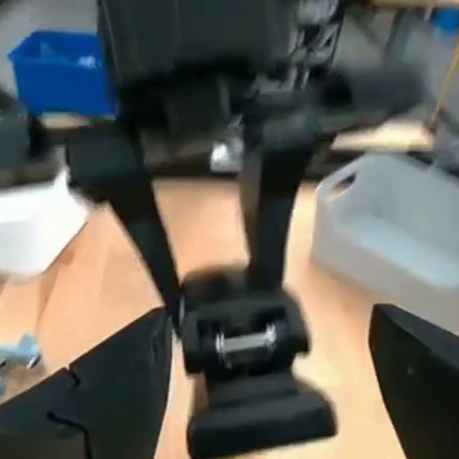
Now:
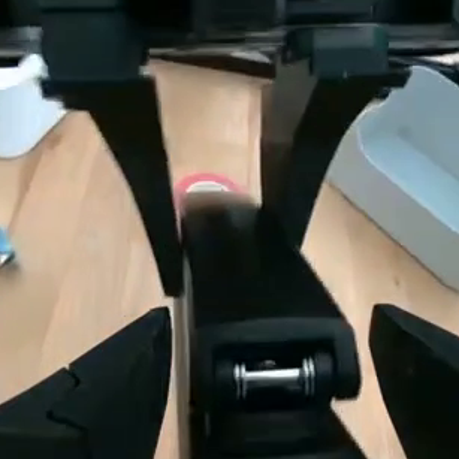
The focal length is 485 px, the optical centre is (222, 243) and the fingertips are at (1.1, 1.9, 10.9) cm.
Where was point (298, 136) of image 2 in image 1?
[260, 196]
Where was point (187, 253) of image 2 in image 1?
[184, 293]
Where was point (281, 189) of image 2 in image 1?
[258, 240]
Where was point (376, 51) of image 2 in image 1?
[305, 128]
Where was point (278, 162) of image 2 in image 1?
[253, 222]
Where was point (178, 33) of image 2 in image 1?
[162, 135]
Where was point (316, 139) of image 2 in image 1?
[272, 196]
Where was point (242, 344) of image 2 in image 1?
[219, 318]
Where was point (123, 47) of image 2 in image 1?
[125, 150]
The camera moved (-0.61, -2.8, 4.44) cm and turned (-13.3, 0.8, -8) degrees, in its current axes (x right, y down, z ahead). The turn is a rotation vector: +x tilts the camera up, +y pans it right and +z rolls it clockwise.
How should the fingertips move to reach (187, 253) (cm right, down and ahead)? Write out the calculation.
Same point in image 1: (184, 293)
Lens distortion: small
With the camera's turn undone = (184, 293) rotated by (13.3, -0.8, 8) degrees = (178, 174)
Disparity in y = 174 - 253 = -79 px
Pixels from centre = 174 - 243 = -69 px
Depth = (focal length × move down - pixels from centre × move ahead) / disparity = (485 × (-2.8) - (-69) × 4.44) / (-79) = (-1358 - (-306.36)) / (-79) = -1051.64 / (-79) = 13.3 cm
Right of the camera = (x - centre x) × depth / focal length = (187 - 222) × 13.3 / 485 = -1.0 cm
Down from the camera = (y - centre y) × depth / focal length = (253 - 243) × 13.3 / 485 = 0.3 cm
Offset = (right, down, depth) - fingertips = (-1.0, 0.3, 13.3) - (1.1, 1.9, 10.9) = (-2.1, -1.6, 2.4) cm
If I closed now, would that point be between the fingertips? no
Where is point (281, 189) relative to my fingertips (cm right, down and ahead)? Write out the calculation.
Same point in image 1: (258, 240)
Lens distortion: small
With the camera's turn undone = (258, 240) rotated by (13.3, -0.8, 8) degrees = (260, 130)
Disparity in y = 130 - 189 = -59 px
Pixels from centre = 130 - 243 = -113 px
Depth = (focal length × move down - pixels from centre × move ahead) / disparity = (485 × (-2.8) - (-113) × 4.44) / (-59) = (-1358 - (-501.72)) / (-59) = -856.28 / (-59) = 14.5 cm
Right of the camera = (x - centre x) × depth / focal length = (281 - 222) × 14.5 / 485 = 1.8 cm
Down from the camera = (y - centre y) × depth / focal length = (189 - 243) × 14.5 / 485 = -1.6 cm
Offset = (right, down, depth) - fingertips = (1.8, -1.6, 14.5) - (1.1, 1.9, 10.9) = (0.7, -3.5, 3.6) cm
If I closed now, would that point be between the fingertips? no
